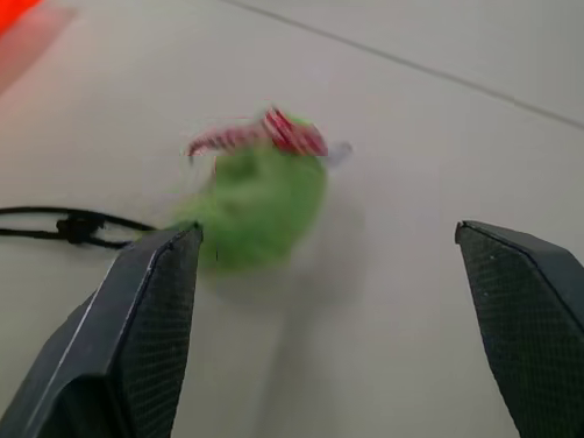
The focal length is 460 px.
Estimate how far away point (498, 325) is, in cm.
8.4
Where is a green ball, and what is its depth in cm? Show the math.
Position in the image: (261, 200)
Edges: (214, 176), (296, 243)
Size in the image = sqrt((296 - 214)**2 + (243 - 176)**2) = 106 px
Physical size ~ 3.6 cm
Depth = focal length * physical size / size in the image = 460 * 3.6 / 106 = 15.6 cm
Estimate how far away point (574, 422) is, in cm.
6.2
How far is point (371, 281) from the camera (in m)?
0.163
